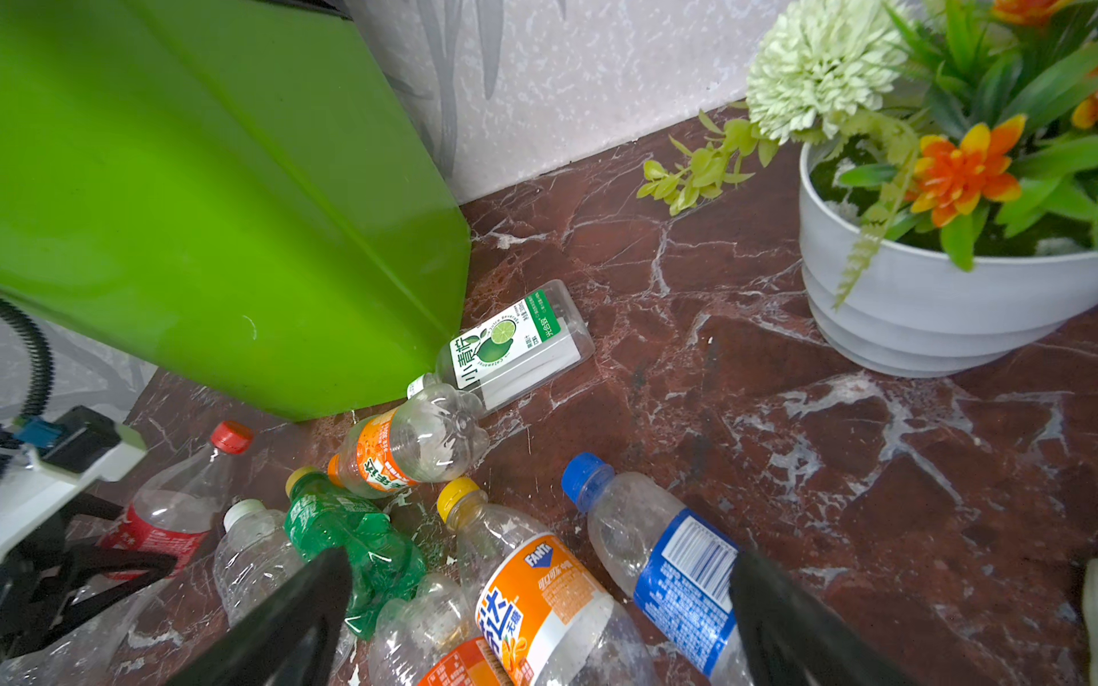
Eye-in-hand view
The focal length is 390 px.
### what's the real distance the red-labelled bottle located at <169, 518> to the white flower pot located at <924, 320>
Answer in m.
0.535 m

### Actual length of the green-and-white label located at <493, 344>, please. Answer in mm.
92 mm

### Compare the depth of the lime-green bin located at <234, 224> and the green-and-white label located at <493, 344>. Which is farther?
The green-and-white label

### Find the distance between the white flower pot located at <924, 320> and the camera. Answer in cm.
17.1 cm

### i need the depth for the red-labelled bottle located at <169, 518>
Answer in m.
0.332 m

